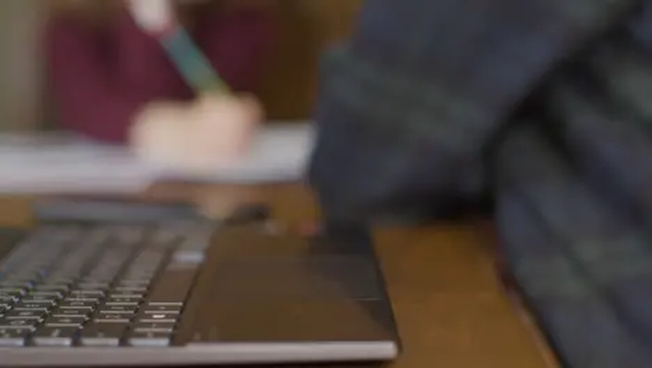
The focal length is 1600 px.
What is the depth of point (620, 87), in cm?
86.1
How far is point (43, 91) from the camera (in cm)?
147.7
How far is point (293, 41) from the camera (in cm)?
147.9
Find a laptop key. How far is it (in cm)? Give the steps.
Position in the image: (173, 285)
Edge pixels: (151, 305), (192, 264)
Apparent size = √((192 − 151)² + (305 − 264)²) = 58 px
Real size ≈ 3.1 cm
Depth = focal length × real size ÷ apparent size = 1600 × 3.1 ÷ 58 = 85.5 cm
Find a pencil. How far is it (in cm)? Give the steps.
Position in the image: (191, 62)
Edge pixels: (166, 32), (223, 92)
Apparent size = √((223 − 166)² + (92 − 32)²) = 83 px
Real size ≈ 6.8 cm
Depth = focal length × real size ÷ apparent size = 1600 × 6.8 ÷ 83 = 131.1 cm
